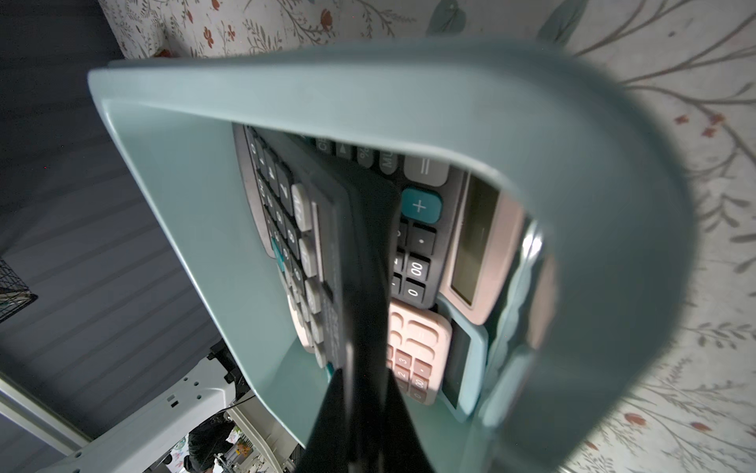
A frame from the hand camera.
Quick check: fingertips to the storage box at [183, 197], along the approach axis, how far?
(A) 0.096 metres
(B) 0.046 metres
(A)
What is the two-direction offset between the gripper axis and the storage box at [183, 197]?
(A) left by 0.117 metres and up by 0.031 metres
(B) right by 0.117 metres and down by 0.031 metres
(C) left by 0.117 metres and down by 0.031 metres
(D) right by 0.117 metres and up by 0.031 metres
(A)
